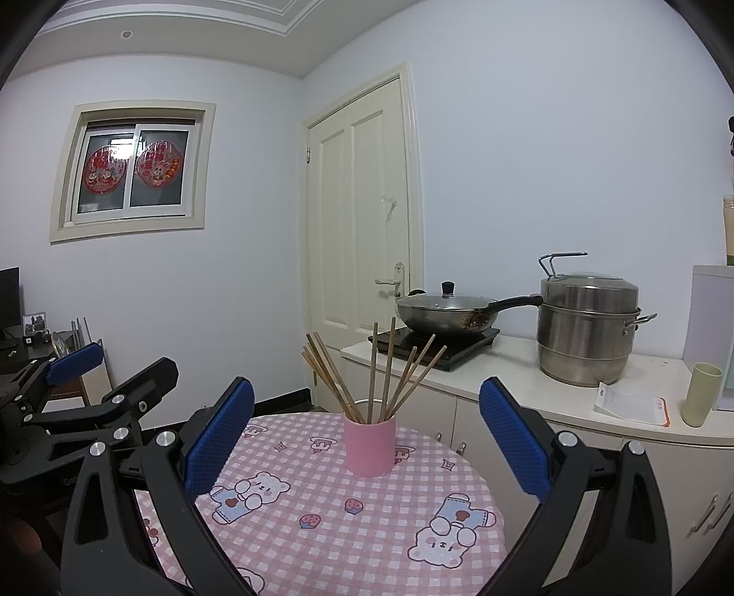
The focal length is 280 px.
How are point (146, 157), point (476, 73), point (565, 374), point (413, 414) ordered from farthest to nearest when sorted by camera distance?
point (146, 157)
point (476, 73)
point (413, 414)
point (565, 374)

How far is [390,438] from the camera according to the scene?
0.38 m

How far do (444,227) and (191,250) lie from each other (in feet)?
4.39

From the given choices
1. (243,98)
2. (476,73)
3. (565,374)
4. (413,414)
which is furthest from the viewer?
(243,98)

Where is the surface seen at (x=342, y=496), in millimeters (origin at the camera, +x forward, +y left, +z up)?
(335, 33, -283)

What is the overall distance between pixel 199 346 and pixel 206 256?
0.53 meters

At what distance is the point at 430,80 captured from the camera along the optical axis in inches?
38.51

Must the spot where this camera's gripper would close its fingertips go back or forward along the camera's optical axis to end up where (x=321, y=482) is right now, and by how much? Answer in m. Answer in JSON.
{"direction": "forward", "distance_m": 0.235}

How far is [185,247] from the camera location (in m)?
1.35

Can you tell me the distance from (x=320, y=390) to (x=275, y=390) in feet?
1.02

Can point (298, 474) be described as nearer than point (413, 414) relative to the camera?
Yes

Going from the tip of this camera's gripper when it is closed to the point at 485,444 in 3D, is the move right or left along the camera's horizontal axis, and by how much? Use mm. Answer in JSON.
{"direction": "right", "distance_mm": 250}

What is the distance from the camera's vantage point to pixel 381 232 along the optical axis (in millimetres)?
1315

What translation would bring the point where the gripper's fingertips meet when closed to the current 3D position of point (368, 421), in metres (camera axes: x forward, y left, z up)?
(0.278, -0.004, -0.150)

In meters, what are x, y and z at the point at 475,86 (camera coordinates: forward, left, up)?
(0.839, -0.440, 0.853)

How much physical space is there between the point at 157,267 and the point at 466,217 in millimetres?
1552

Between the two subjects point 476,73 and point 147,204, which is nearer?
point 476,73

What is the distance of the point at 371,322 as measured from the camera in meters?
1.43

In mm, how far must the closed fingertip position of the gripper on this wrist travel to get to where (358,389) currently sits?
697

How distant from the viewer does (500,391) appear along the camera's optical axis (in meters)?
0.10

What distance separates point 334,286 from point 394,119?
97.3 centimetres

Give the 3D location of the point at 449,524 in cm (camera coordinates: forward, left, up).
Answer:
(26.6, -10.7, -28.8)

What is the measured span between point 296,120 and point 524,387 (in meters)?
2.07

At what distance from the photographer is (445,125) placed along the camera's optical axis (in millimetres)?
982

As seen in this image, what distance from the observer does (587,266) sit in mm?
680

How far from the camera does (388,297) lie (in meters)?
1.32

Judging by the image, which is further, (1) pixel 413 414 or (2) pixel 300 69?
(2) pixel 300 69
